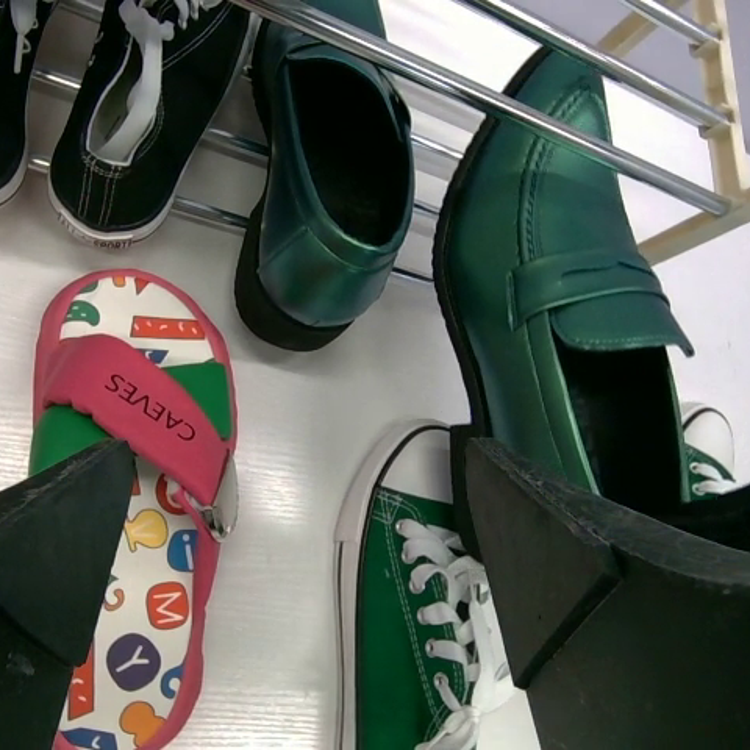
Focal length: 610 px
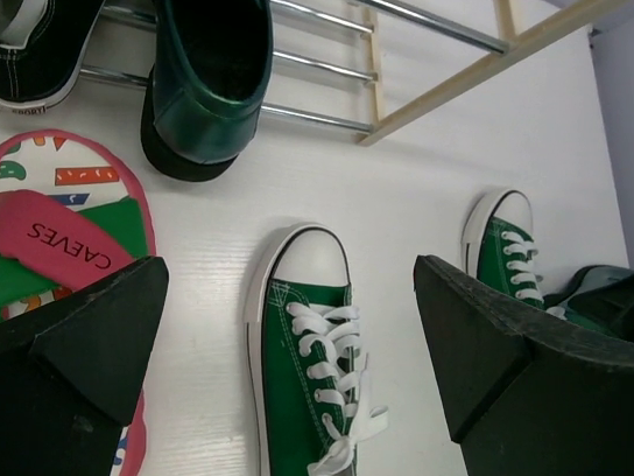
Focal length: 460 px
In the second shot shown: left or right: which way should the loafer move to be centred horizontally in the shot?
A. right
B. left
A
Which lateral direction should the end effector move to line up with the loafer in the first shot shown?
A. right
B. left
A
